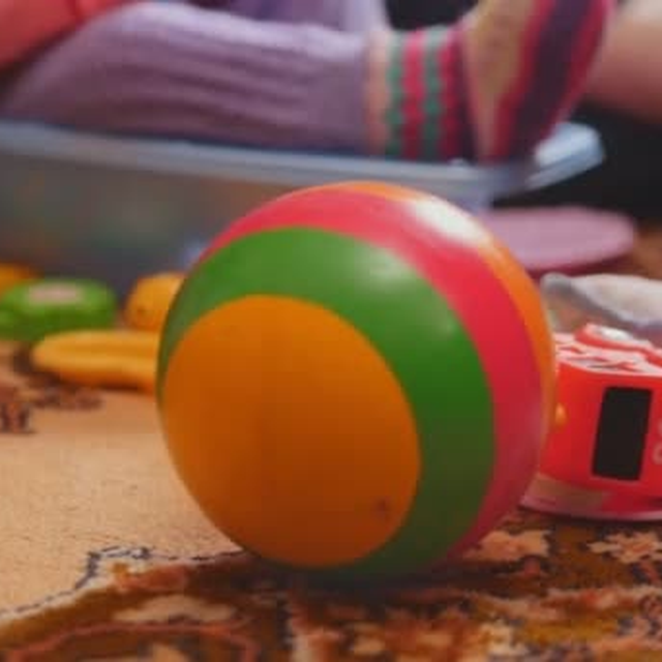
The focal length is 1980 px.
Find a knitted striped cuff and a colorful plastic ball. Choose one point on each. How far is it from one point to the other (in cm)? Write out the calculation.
Knitted striped cuff: pixel (419, 97), depth ~ 111.3 cm
Colorful plastic ball: pixel (355, 380), depth ~ 75.8 cm
Offset across the image ~ 16.1 cm
Depth offset = 111.3 - 75.8 = 35.5 cm
Straight-line distance = sqrt(offset across the image**2 + depth offset**2) = sqrt(16.1**2 + 35.5**2) = 39.0 cm
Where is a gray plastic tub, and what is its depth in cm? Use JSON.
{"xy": [120, 184], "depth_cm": 116.9}
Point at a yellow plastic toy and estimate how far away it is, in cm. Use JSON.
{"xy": [115, 343], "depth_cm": 107.1}
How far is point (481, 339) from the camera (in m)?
0.769
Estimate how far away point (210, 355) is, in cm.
77.8
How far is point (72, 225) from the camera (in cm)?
120.0
